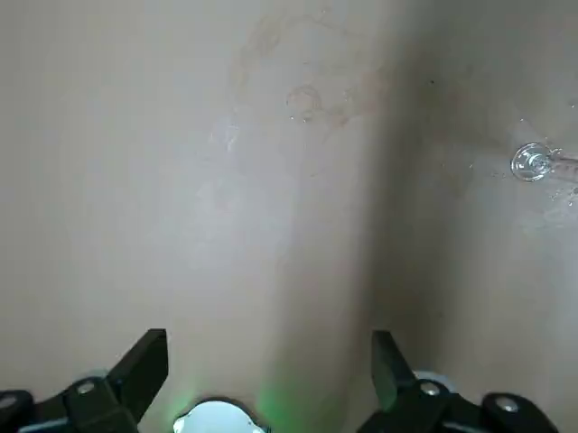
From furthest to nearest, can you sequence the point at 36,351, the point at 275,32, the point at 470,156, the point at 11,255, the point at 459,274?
1. the point at 36,351
2. the point at 11,255
3. the point at 459,274
4. the point at 470,156
5. the point at 275,32

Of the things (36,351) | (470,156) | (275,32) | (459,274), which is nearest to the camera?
(275,32)

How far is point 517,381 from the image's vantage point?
25.83 inches

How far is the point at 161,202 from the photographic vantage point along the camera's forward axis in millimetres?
599

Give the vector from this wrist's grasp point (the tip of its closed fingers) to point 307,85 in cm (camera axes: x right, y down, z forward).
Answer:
(3.4, -25.8, 37.5)

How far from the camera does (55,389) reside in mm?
731

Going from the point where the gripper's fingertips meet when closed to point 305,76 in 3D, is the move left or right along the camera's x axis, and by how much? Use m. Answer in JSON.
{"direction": "right", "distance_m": 0.031}

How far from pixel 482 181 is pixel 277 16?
404 millimetres

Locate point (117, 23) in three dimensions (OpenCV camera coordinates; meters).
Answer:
(-0.260, -0.299, 0.522)

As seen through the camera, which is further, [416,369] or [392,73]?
[416,369]

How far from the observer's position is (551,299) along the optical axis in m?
0.605

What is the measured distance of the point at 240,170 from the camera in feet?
1.886

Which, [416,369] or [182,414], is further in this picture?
[182,414]

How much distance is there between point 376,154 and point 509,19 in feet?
0.846

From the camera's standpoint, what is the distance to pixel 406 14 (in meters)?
0.496

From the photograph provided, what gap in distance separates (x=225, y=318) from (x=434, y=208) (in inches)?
16.56

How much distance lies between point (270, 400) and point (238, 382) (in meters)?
0.073

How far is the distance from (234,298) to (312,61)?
42.1 centimetres

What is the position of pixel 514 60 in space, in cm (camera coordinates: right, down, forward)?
(32.5, -23.4, 50.4)

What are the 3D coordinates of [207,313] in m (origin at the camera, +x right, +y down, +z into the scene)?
(-0.156, 0.172, 0.655)

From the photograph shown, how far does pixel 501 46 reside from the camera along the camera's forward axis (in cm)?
50.0

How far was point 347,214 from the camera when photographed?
0.585 metres

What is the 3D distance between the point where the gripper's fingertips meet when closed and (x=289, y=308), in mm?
496

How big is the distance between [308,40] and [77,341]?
2.303 ft

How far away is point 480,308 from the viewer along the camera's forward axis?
61.9 centimetres

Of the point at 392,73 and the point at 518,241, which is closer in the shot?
the point at 392,73

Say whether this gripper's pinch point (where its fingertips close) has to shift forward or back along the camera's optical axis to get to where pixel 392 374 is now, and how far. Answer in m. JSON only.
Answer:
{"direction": "back", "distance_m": 0.046}
